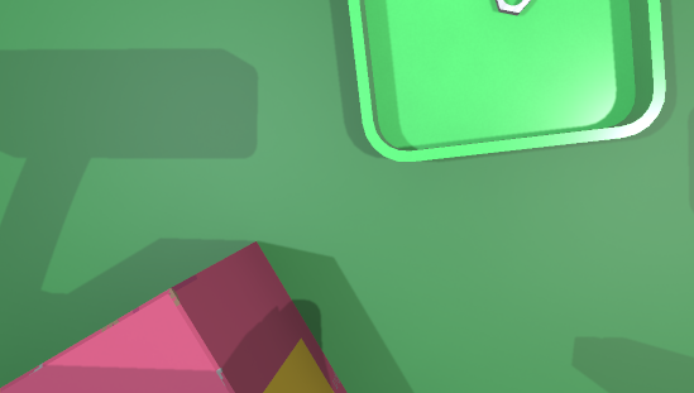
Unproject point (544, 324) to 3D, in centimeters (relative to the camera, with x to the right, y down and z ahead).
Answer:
(6.2, 4.0, 22.2)

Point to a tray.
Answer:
(501,61)

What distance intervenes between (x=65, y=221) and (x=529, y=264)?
0.150 meters

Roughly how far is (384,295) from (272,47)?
3.33 inches

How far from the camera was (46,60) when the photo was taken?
236 millimetres

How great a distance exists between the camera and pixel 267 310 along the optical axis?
0.205m

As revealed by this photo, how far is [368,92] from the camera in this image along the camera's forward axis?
0.202 metres

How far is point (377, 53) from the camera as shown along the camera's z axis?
21.9 cm

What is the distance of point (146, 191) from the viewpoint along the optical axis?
23.5 cm

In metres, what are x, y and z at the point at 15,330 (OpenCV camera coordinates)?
(-0.111, 0.045, 0.244)

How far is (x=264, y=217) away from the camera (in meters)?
0.231

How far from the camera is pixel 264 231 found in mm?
231

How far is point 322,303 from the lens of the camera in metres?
0.230
